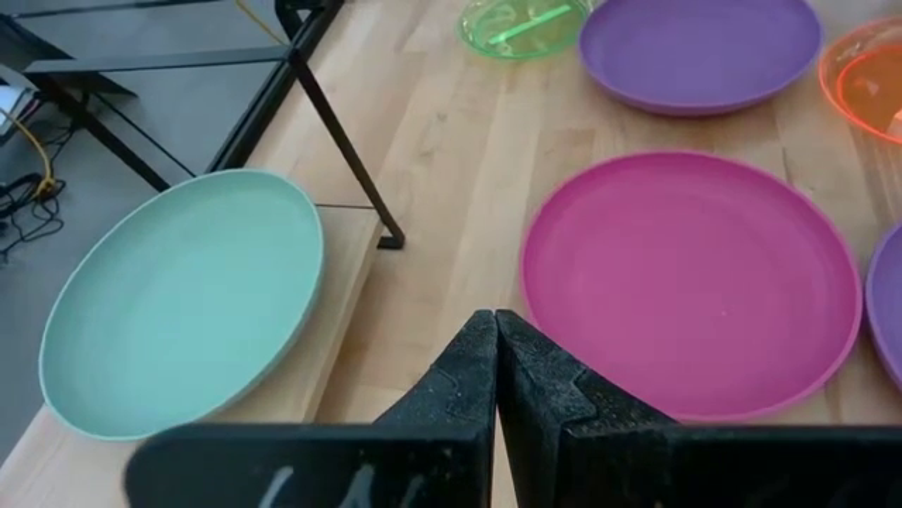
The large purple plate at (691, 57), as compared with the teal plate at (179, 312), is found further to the right in the image.
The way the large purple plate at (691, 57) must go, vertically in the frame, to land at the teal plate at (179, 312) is down.
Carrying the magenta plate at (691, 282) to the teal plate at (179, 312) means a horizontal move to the left in the frame.
